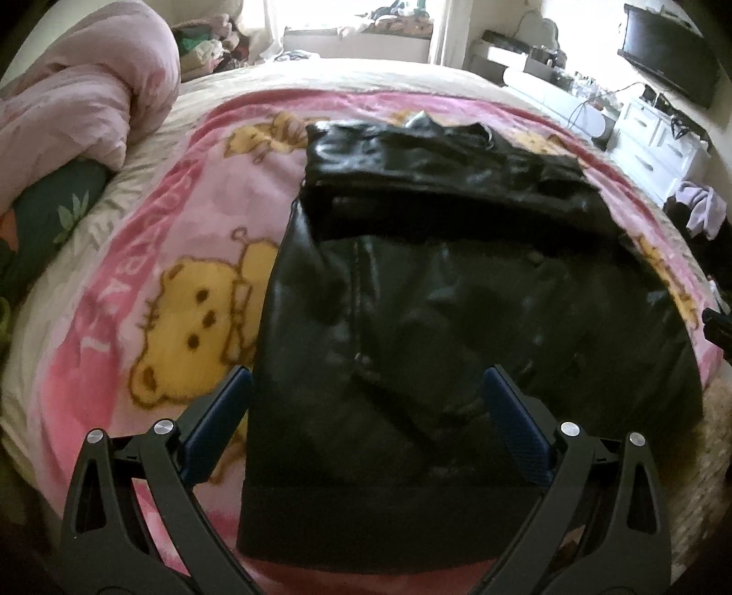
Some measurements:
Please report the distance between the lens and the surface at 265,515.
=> 97 millimetres
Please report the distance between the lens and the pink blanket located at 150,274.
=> 218 millimetres
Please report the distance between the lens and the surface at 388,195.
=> 245 millimetres
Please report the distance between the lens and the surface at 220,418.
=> 80 millimetres
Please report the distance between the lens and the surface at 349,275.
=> 203 millimetres
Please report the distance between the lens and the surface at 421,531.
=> 99 millimetres
